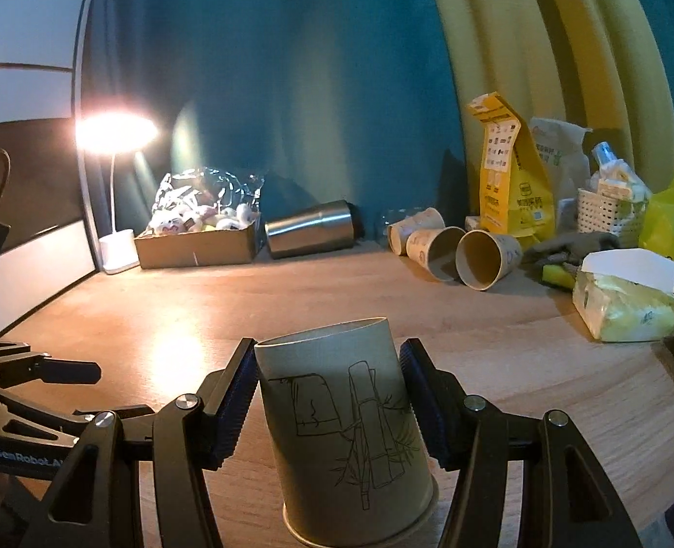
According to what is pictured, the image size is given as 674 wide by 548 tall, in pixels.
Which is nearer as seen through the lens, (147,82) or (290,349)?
(290,349)

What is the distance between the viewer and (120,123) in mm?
454

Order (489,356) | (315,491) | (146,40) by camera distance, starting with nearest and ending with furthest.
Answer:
(315,491), (489,356), (146,40)

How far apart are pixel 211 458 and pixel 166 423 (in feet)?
0.049

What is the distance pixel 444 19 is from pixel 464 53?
0.090 metres

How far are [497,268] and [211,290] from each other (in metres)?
0.402

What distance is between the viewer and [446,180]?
578mm

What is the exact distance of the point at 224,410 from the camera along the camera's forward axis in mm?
75

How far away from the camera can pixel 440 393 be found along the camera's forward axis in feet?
0.267

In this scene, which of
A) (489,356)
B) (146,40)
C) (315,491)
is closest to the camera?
(315,491)

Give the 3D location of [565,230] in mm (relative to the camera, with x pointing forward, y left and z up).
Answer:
(394, -387, 70)

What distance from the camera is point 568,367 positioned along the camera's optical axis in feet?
0.631

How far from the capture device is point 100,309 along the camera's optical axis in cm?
36.3

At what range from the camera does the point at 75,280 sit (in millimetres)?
470

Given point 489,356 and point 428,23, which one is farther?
point 428,23

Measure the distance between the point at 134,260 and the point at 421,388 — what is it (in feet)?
2.189

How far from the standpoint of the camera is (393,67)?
48.3 centimetres

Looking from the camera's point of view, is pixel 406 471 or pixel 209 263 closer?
pixel 406 471

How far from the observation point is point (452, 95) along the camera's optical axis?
0.506m

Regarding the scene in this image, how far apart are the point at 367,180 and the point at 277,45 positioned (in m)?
0.344

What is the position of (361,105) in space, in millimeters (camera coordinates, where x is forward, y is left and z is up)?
(518, -50, 327)

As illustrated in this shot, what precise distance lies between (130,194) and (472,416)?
736mm

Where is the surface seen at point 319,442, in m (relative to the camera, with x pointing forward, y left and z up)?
(0.084, 0.005, -0.054)
